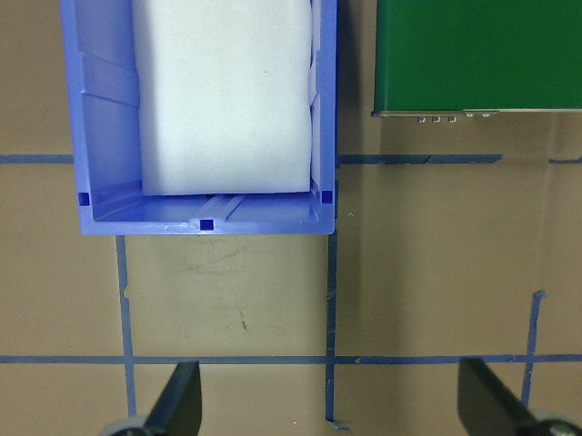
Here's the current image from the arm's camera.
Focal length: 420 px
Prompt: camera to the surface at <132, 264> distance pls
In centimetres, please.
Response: 47.8 cm from the camera.

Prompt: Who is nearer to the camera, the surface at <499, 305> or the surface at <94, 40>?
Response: The surface at <94, 40> is nearer the lens.

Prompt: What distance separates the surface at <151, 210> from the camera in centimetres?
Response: About 37.9 cm from the camera.

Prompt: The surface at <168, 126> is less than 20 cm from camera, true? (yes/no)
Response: No

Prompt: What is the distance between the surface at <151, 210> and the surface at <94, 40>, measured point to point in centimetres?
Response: I get 14.4 cm.

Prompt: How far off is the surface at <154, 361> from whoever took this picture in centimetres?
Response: The depth is 50.0 cm.

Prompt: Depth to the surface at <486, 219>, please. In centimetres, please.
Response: About 46.6 cm from the camera.

